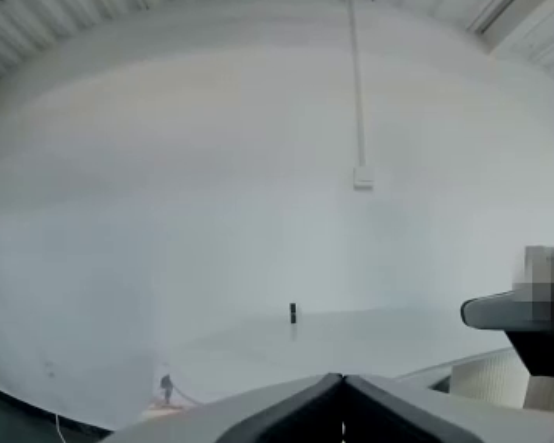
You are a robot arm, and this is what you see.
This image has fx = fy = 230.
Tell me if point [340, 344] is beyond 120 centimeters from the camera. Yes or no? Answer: No.
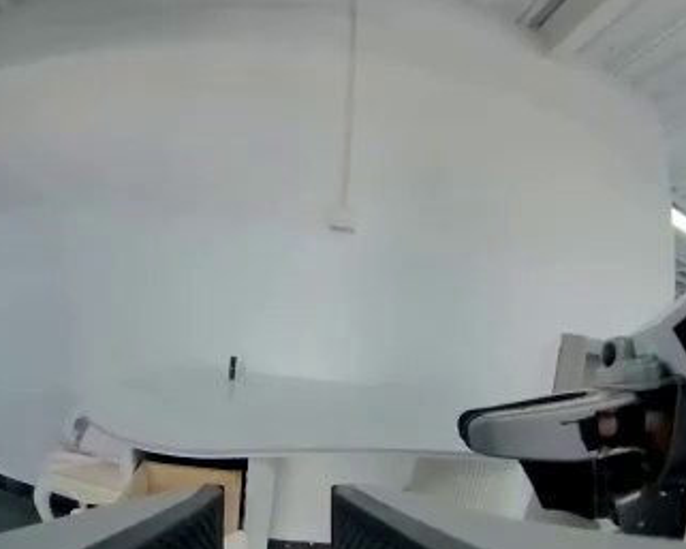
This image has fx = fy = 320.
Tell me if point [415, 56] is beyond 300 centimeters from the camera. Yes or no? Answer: No.
